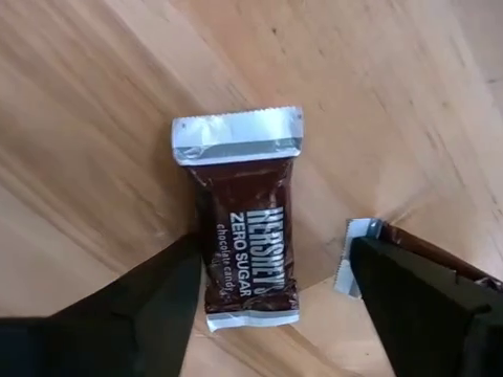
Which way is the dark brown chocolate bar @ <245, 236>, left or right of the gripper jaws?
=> left
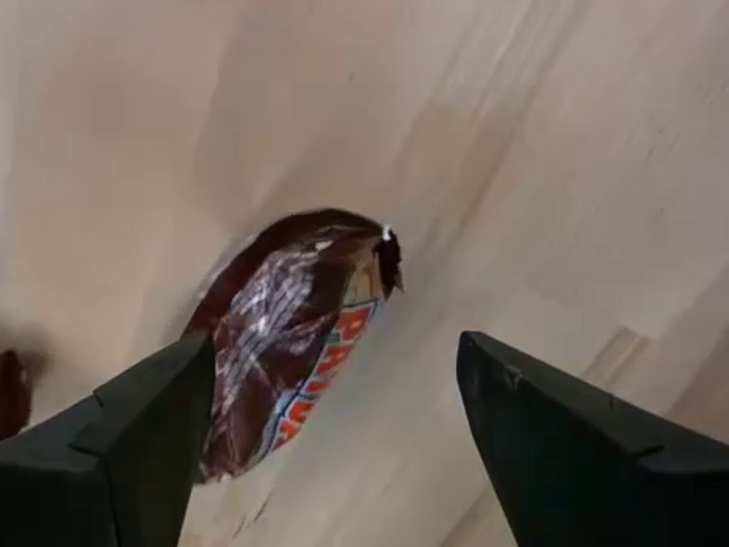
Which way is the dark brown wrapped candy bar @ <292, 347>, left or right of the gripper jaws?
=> left
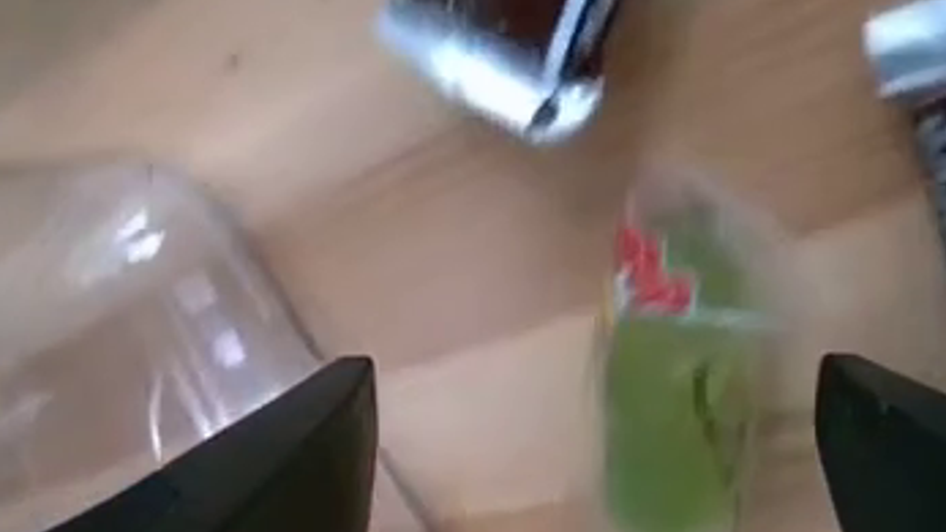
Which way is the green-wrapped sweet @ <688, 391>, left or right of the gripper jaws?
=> right
